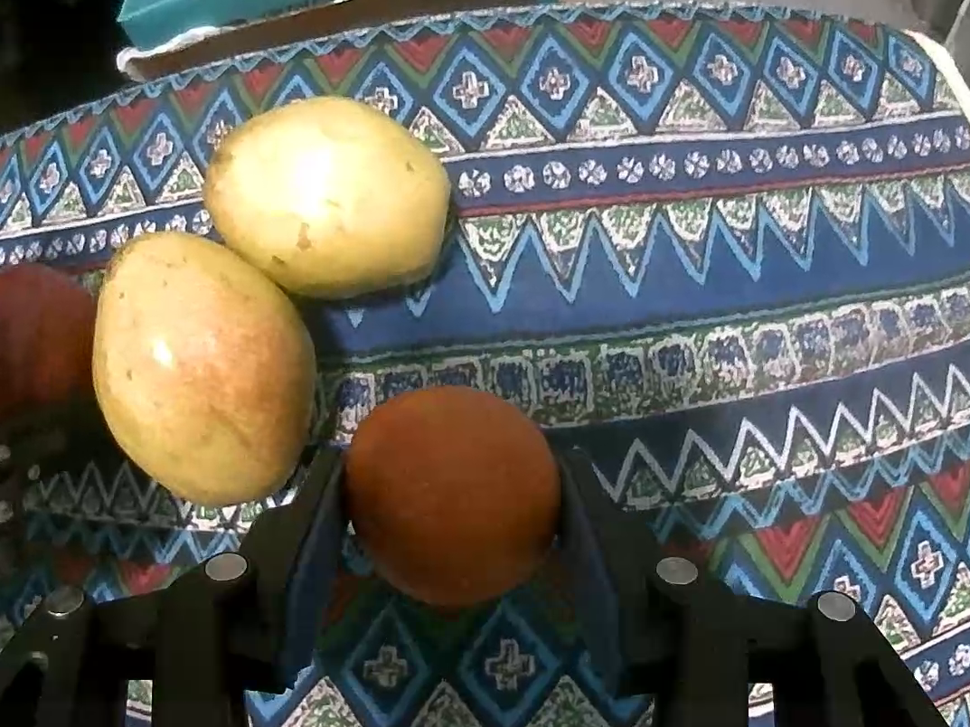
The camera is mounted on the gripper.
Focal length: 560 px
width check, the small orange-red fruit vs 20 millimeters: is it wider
Yep

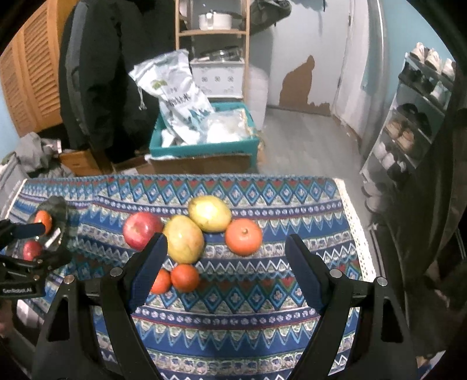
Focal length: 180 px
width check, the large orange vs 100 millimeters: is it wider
Nope

